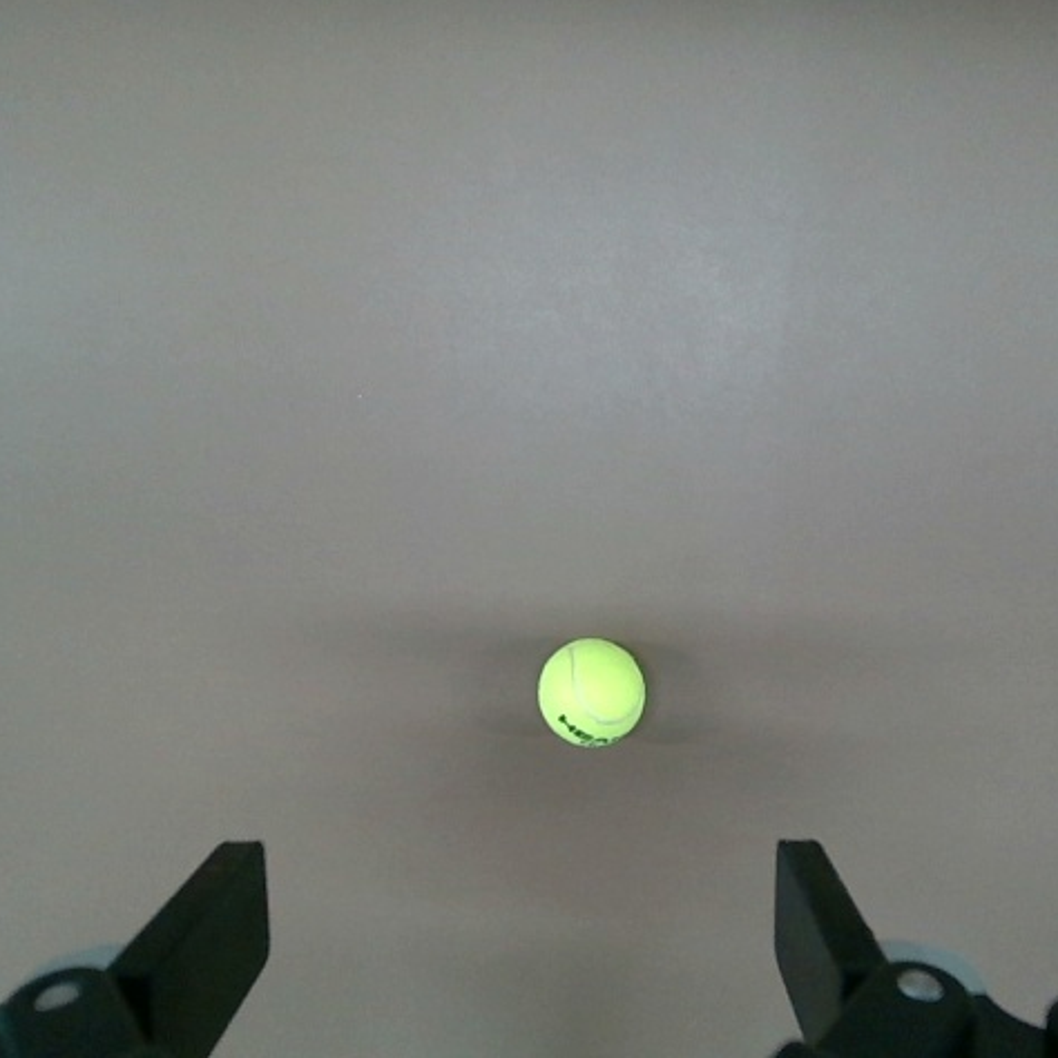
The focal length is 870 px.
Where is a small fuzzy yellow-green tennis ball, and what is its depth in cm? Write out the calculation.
Pixel: (594, 688)
Edges: (591, 639), (591, 746)
Apparent span = 746 - 639 = 107 px
Actual span: about 6.3 cm
Depth = focal length * actual span / apparent span = 870 * 6.3 / 107 = 51.2 cm
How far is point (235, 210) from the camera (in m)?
0.555
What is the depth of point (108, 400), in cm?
57.7
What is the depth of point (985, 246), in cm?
52.3
